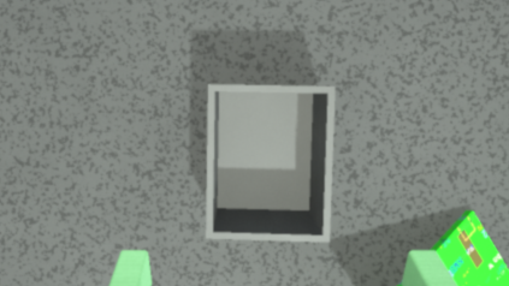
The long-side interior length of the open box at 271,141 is 9.4 cm.
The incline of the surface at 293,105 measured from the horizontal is 0°.
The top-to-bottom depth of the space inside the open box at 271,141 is 5.4 cm.
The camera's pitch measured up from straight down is 8°.
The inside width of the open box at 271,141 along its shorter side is 7.3 cm.
